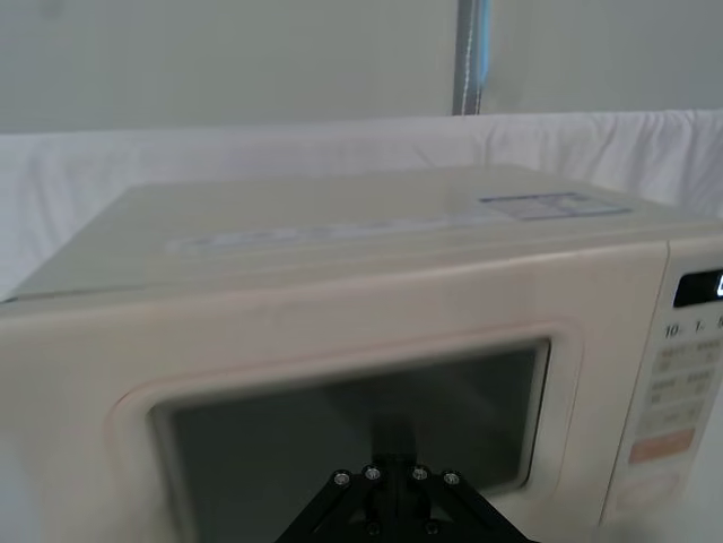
Between the door at (339, 328) and the spot at pixel (516, 226), the one more in the foreground is the door at (339, 328).
Between the spot at pixel (585, 352) and the spot at pixel (562, 161), the one more in the foreground is the spot at pixel (585, 352).
Between the spot at pixel (154, 65) and the spot at pixel (261, 296), the one more in the foreground is the spot at pixel (261, 296).
Between the spot at pixel (382, 322) and the spot at pixel (123, 203), the one more in the foreground is the spot at pixel (382, 322).
Going straight from the door at (339, 328) to the spot at pixel (154, 65) covers 662 mm.
